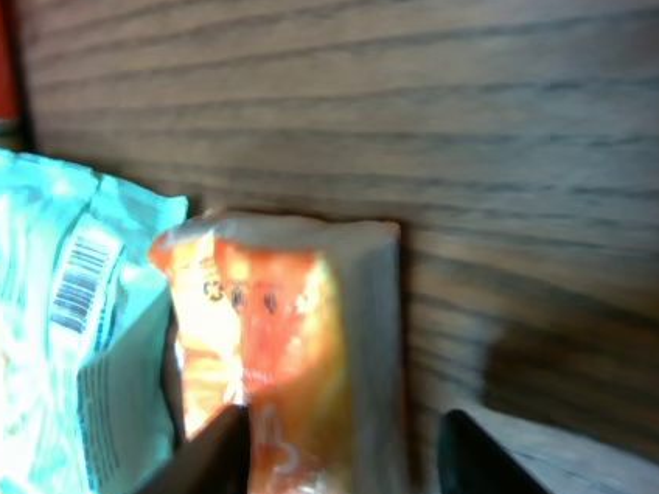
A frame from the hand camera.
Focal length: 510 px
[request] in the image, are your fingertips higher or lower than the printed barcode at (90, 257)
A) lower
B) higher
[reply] A
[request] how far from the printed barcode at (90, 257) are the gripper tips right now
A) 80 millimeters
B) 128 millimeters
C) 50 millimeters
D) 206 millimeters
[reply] A
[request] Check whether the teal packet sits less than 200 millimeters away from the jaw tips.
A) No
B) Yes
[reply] B
